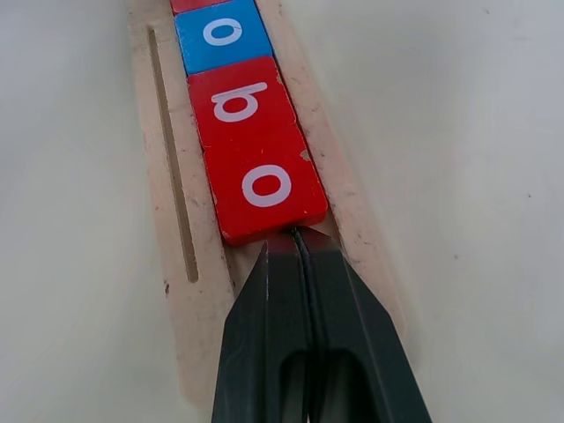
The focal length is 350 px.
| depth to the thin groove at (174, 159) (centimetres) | 10.7 |
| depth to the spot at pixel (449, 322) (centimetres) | 9.3 |
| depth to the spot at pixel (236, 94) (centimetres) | 10.7 |
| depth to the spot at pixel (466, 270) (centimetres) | 9.8 |
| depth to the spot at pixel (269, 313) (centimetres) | 6.1 |
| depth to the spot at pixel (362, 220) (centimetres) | 9.5 |
